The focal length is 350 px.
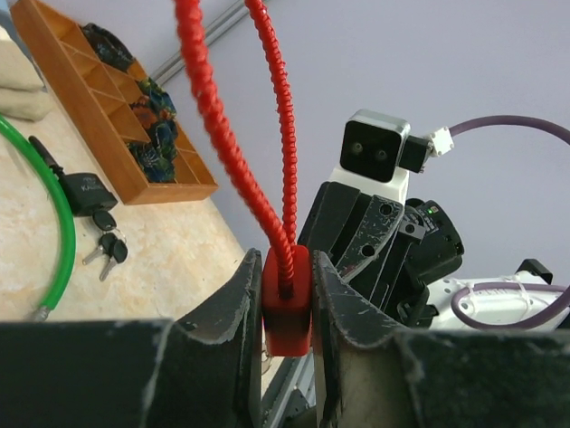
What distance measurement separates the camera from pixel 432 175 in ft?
2.443

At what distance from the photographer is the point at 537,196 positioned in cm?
70.0

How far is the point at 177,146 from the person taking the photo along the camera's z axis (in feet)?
2.447

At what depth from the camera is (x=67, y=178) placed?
0.410m

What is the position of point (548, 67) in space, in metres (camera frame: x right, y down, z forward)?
(0.522, -0.290, 0.687)

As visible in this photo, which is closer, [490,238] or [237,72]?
[490,238]

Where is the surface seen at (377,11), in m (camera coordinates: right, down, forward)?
(0.202, -0.442, 0.761)

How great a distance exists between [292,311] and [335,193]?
13.2cm

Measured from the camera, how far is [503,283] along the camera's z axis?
39.8cm

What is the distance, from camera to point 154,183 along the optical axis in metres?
0.528

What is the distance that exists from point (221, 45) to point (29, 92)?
0.529m

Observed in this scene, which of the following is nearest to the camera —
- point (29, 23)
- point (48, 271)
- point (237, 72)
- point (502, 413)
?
point (502, 413)

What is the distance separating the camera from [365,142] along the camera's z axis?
246 mm

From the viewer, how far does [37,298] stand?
317 mm

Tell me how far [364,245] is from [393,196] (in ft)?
0.180

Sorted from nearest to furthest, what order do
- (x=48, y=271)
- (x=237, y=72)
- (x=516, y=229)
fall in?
(x=48, y=271), (x=516, y=229), (x=237, y=72)

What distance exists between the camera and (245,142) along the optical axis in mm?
840

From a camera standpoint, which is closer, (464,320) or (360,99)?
(464,320)

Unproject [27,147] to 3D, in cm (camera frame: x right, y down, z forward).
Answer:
(-29.0, -7.5, 39.6)

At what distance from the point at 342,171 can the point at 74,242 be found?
29.7 cm

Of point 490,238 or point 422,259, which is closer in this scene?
point 422,259

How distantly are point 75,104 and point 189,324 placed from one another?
0.554 meters

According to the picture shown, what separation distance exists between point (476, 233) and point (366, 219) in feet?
2.019
